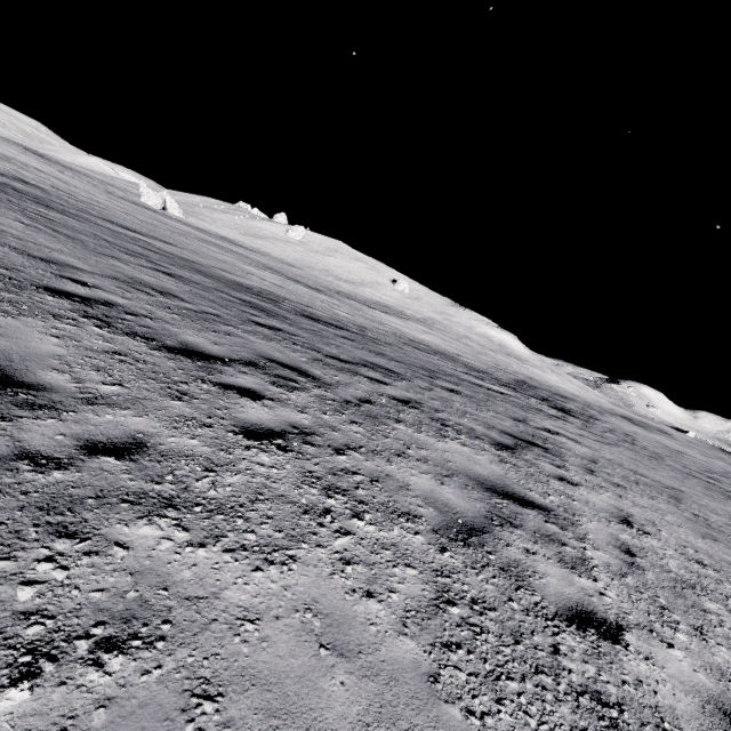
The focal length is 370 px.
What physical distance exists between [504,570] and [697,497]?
11553mm

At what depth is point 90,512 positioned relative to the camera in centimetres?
204

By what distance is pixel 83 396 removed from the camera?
121 inches

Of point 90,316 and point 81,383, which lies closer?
point 81,383

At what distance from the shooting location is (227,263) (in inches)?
910

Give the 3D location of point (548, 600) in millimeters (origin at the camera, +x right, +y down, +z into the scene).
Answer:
(1502, 1923, 2994)

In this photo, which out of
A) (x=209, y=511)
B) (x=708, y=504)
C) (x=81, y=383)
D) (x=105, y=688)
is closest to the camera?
(x=105, y=688)

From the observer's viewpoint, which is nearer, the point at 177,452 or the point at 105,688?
the point at 105,688

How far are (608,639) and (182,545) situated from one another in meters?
3.20

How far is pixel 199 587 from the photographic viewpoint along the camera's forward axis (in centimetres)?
188

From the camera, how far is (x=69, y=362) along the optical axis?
11.5 feet

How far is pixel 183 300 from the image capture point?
26.5 feet

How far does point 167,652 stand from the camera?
1.54 meters

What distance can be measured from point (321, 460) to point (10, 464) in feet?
7.49

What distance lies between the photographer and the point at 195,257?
61.6 feet

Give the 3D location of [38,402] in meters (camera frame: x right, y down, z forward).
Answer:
(-2.47, 0.28, 2.76)

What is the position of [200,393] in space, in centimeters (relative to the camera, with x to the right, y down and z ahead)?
(-182, 31, 404)

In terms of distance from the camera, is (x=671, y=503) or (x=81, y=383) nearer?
(x=81, y=383)

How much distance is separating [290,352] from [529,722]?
6486 millimetres

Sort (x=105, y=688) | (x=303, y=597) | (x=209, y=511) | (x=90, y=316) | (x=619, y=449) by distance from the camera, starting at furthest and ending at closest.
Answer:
(x=619, y=449) → (x=90, y=316) → (x=209, y=511) → (x=303, y=597) → (x=105, y=688)

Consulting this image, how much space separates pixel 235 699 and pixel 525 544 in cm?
317

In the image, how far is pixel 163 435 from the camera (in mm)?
3010

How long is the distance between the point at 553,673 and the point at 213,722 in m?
2.05
